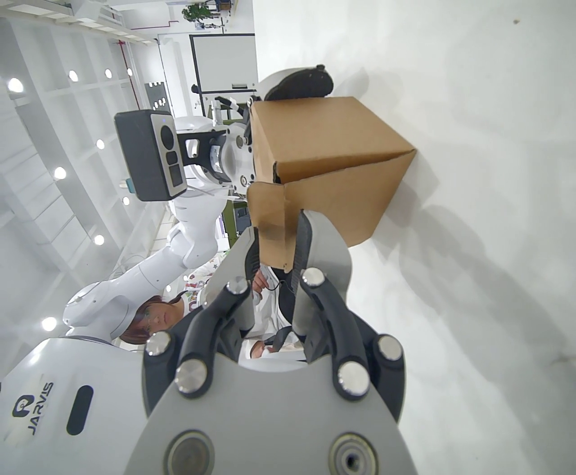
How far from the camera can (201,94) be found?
56.06 inches

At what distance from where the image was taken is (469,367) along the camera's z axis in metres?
0.098

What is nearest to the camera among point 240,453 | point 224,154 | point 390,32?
point 240,453

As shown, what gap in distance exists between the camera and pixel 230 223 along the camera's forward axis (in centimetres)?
111.3

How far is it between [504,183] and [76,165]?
598.6 cm

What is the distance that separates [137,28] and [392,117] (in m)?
7.514

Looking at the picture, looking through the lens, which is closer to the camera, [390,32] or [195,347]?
[195,347]

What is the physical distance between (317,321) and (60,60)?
21.333 feet

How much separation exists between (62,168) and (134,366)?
223.81 inches

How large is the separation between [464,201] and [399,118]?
0.199ft

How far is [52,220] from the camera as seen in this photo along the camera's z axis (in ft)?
12.783

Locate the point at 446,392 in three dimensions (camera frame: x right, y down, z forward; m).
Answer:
(0.097, 0.098, 0.115)

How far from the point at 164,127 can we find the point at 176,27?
6.958m

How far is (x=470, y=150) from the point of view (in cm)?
8.4

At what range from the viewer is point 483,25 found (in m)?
0.067

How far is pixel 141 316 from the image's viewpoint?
0.786m

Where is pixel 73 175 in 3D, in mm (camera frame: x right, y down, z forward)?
(-4203, -1012, 4116)

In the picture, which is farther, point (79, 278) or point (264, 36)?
point (79, 278)

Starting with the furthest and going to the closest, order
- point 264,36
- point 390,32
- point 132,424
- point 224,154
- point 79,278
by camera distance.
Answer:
point 79,278 → point 264,36 → point 132,424 → point 224,154 → point 390,32

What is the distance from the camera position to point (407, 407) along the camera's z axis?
157mm

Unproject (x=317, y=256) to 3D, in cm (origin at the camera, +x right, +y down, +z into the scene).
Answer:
(1.5, 1.3, 9.3)

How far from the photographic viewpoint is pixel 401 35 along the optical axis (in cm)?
10.5

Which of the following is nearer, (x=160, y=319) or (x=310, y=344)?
(x=310, y=344)
